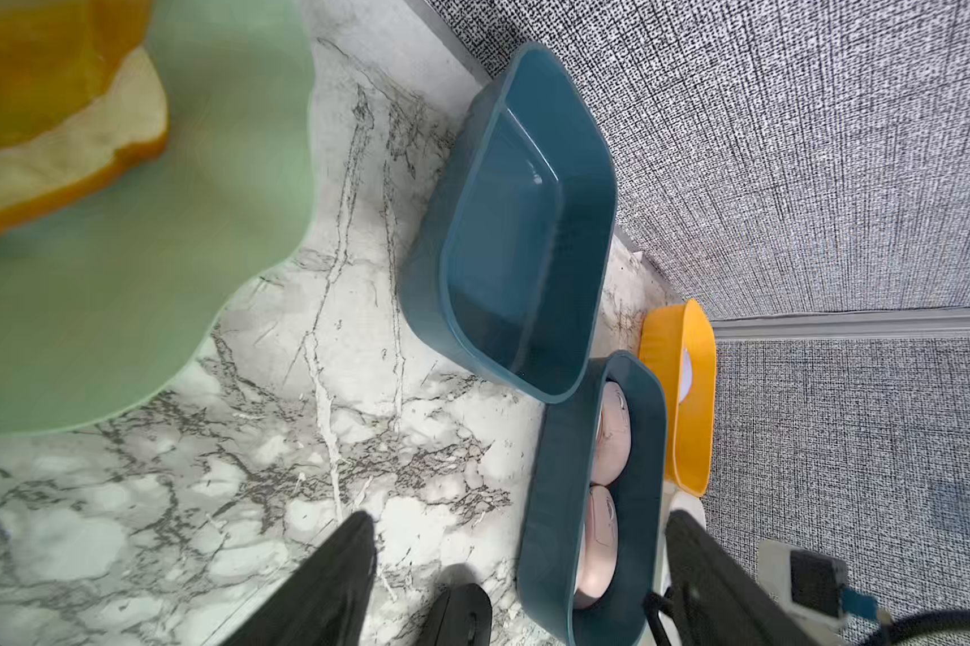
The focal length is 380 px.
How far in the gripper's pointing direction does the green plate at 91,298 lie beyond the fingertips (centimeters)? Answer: 6.2 cm from the fingertips.
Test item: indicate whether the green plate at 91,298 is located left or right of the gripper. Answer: Left, no doubt.
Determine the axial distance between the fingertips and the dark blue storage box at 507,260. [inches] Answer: Estimated 10.2 in.
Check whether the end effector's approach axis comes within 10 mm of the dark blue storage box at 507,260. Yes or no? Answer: No.
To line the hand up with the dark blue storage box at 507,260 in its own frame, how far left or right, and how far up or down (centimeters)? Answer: Shift 0.4 cm to the left and 2.5 cm down.
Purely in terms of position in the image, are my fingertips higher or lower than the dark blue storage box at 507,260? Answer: In the image, the fingertips appear lower than the dark blue storage box at 507,260.
